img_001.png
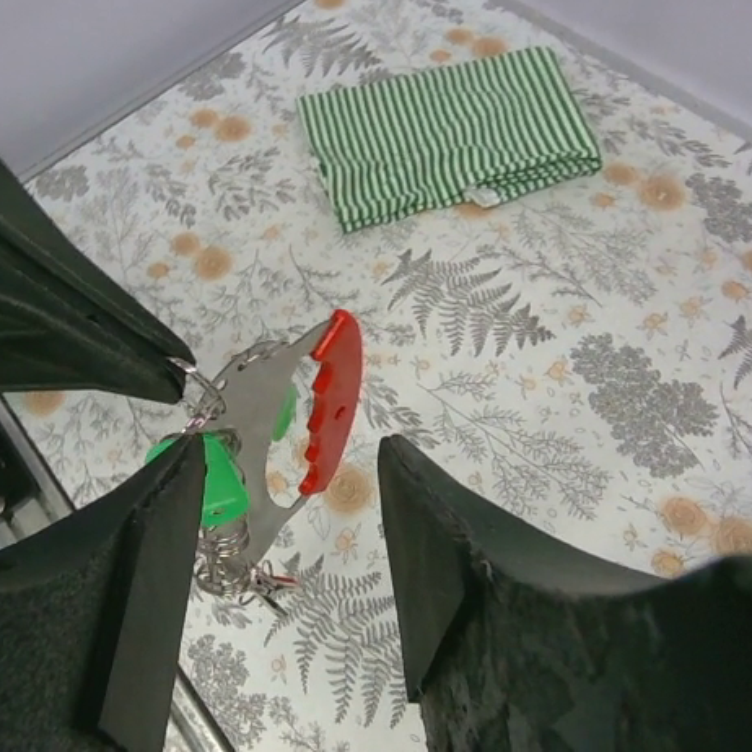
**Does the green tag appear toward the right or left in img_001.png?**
left

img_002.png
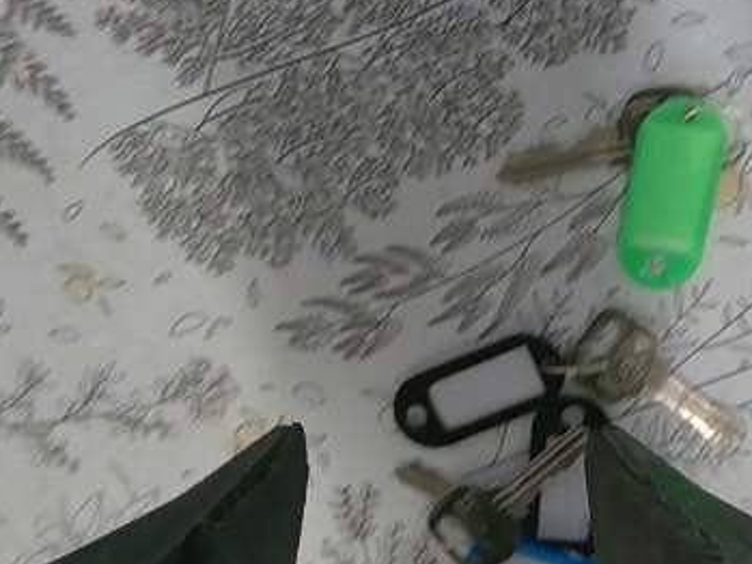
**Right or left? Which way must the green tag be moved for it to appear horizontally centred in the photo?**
left

